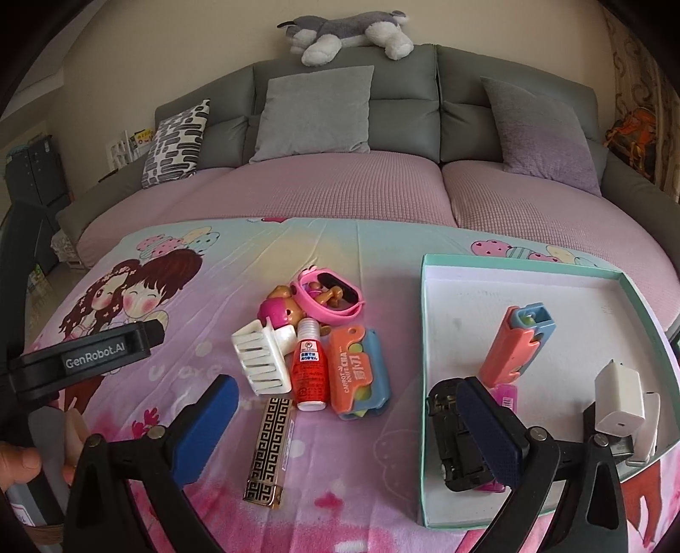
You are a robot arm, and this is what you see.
> Taking depth into account, what's the distance between the point at x=128, y=335 and the point at x=215, y=499?
12.4 cm
> Camera distance of the point at x=322, y=149?
71.2 cm
> Estimate how far from the lens the point at x=215, y=499 is.
12.5 cm
